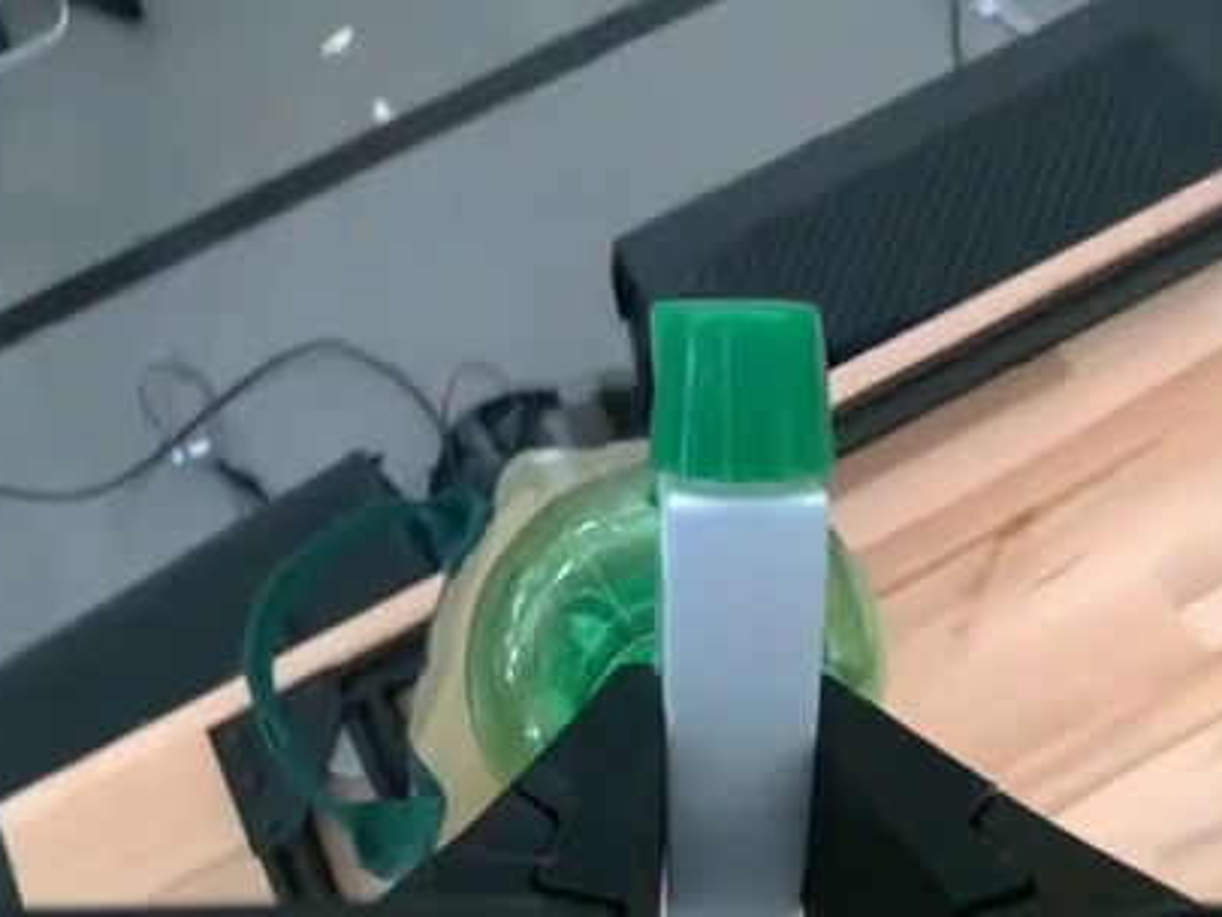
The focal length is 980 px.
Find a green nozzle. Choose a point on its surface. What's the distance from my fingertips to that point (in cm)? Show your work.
Where the fingertips would meet: pixel (729, 722), depth ≈ 11.0 cm
Green nozzle: pixel (737, 387), depth ≈ 8.2 cm
Ahead = object depth - fingertip depth = 8.2 - 11.0 = -2.8 cm
Right of the fingertips ≈ -0.2 cm
Down from the fingertips ≈ -3.3 cm
Total distance = √(ahead² + right² + down²) = √((-2.8)² + (-0.2)² + (-3.3)²) = 4.3 cm
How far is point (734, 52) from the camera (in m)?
1.585
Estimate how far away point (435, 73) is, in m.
1.614
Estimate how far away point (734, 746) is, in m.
0.088
